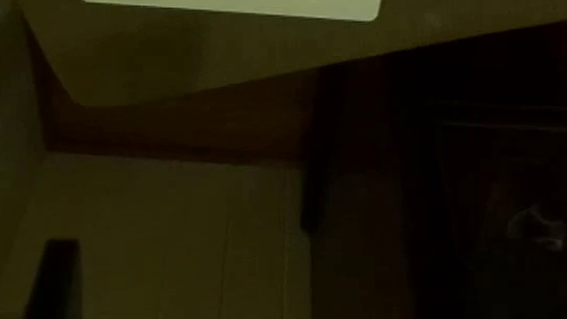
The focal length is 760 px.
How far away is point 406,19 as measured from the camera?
528 millimetres

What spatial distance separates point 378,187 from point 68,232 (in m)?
0.690

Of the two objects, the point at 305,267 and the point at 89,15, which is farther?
the point at 305,267

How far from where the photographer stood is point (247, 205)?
1174 mm

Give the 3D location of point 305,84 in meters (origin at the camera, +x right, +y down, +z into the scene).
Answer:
(0.029, -0.110, 1.133)

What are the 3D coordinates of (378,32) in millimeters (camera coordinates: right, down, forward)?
(62, -86, 536)

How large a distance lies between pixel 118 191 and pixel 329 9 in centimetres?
73.6

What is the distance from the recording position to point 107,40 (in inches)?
21.19

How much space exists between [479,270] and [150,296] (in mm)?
697

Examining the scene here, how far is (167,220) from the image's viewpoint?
114.2 cm

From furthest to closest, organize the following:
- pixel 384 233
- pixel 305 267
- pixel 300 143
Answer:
pixel 300 143 > pixel 305 267 > pixel 384 233

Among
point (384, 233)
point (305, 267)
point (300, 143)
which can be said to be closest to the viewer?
point (384, 233)

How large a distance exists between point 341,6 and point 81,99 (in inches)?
8.39

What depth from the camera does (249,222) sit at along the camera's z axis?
3.777ft

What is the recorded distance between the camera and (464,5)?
52.2 cm

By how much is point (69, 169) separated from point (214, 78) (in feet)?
2.292

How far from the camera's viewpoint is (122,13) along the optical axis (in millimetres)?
522

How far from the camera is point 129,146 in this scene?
121.7cm

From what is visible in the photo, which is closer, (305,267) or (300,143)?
(305,267)

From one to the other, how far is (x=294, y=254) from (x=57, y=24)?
2.145 feet

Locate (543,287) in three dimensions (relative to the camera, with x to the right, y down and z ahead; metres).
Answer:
(0.046, 0.023, 0.149)

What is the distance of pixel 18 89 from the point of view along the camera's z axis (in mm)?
1041

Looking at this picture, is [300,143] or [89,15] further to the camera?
[300,143]
